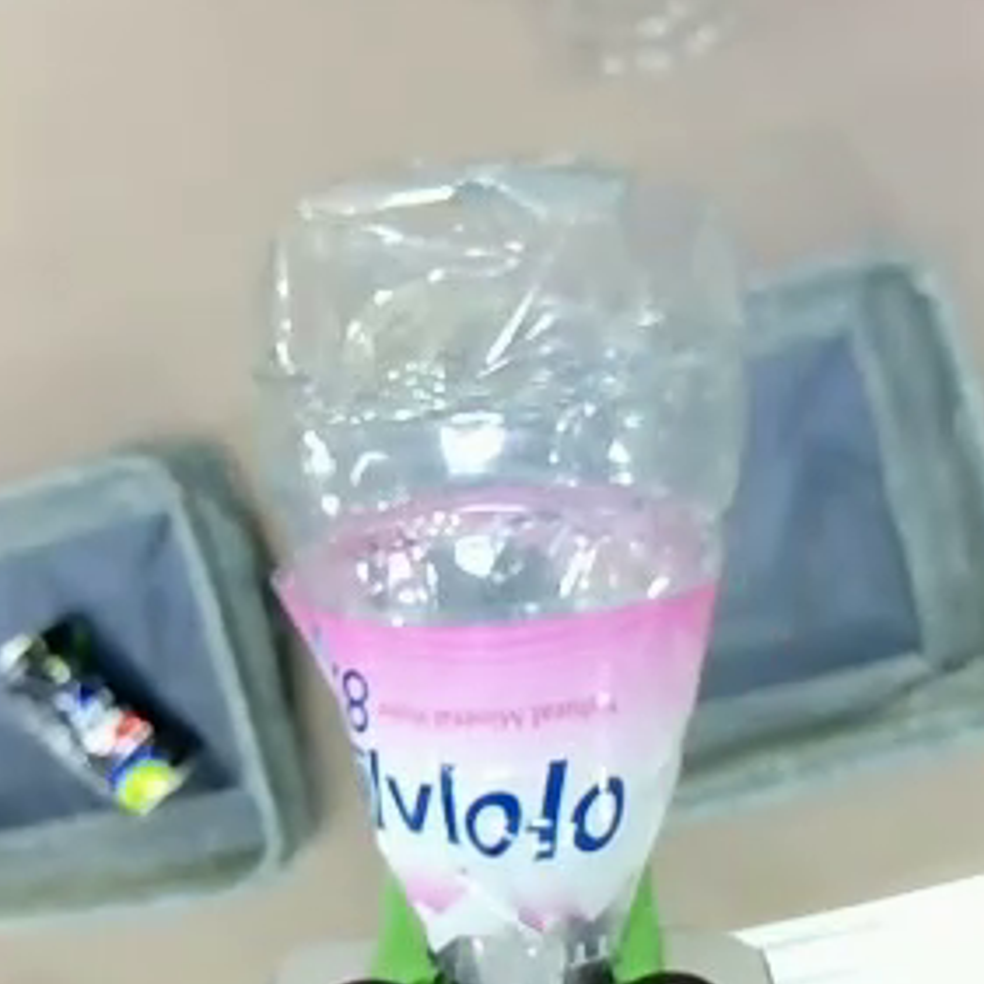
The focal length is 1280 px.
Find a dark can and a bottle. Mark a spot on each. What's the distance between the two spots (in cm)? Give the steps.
Dark can: pixel (131, 758), depth ≈ 63.9 cm
Bottle: pixel (506, 341), depth ≈ 10.1 cm
Difference in the image plane ≈ 21.2 cm
Depth difference = 63.9 − 10.1 = 53.8 cm
Straight-line distance = √(difference in the image plane² + depth difference²) = √(21.2² + 53.8²) = 57.8 cm
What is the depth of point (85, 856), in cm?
69.5
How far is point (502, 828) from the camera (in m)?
0.11
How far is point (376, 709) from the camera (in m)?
0.11
